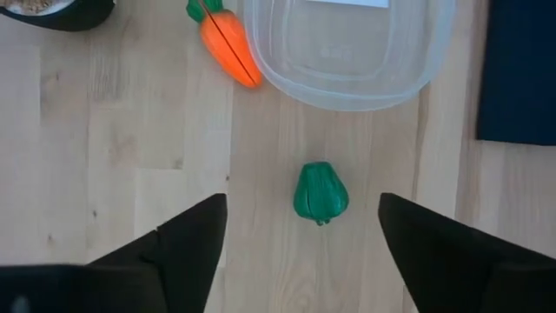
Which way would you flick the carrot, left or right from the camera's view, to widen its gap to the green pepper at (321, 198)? left
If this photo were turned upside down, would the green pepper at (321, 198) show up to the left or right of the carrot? left
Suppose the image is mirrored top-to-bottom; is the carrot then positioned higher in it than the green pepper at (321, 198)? no
